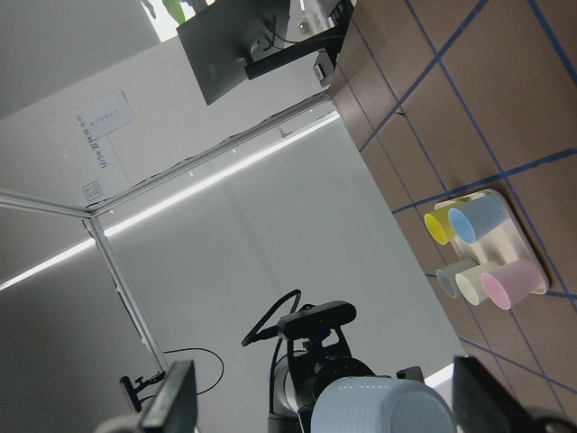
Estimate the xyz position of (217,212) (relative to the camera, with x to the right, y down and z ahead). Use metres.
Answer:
(-0.431, -0.032, 2.504)

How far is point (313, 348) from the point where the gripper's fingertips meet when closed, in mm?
276

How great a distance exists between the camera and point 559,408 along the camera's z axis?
945 mm

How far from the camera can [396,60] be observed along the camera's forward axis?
2.834ft

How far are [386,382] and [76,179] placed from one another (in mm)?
2613

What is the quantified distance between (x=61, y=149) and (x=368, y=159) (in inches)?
79.00

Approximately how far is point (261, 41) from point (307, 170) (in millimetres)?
1345

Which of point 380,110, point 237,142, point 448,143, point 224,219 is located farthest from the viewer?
point 224,219

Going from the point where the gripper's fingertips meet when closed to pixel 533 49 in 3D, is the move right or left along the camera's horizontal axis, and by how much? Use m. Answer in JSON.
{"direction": "right", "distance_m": 0.298}

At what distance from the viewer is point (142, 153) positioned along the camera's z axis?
2517 millimetres

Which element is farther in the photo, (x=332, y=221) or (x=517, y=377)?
(x=332, y=221)

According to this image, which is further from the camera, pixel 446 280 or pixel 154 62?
pixel 154 62

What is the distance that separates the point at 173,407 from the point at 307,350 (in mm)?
325

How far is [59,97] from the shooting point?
252.4cm

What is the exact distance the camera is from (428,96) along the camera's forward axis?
2.702 feet

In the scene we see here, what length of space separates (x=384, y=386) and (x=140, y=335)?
1279 mm

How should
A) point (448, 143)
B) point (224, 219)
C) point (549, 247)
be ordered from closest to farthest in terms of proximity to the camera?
point (549, 247)
point (448, 143)
point (224, 219)

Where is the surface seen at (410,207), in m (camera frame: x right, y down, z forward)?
(0.352, -0.031, 1.222)

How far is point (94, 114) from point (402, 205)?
2.058 metres

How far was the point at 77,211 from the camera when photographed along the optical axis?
4.173ft

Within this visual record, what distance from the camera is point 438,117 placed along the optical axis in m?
0.828

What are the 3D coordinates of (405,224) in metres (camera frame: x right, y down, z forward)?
(0.369, 0.020, 1.342)

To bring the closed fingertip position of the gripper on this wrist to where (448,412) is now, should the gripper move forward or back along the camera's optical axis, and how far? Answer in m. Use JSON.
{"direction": "forward", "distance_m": 0.105}

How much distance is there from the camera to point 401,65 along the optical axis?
0.855m

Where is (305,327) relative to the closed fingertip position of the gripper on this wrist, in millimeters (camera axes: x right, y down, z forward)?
(3, 51, 259)

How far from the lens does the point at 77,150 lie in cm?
250.9

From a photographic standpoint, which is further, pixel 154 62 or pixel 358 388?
pixel 154 62
